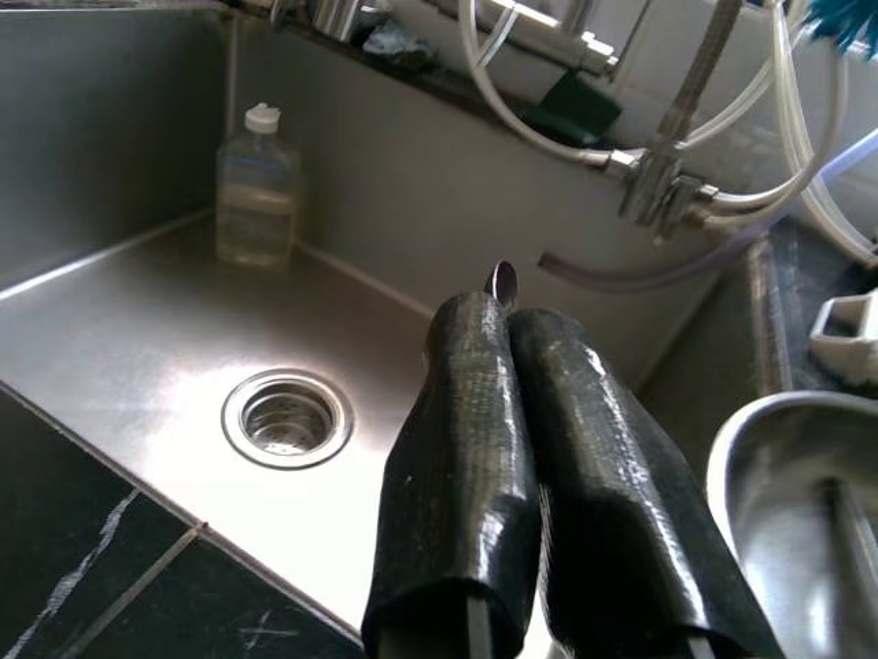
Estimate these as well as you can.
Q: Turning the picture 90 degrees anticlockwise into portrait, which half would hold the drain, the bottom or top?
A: Bottom.
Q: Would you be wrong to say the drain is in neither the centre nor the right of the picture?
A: No.
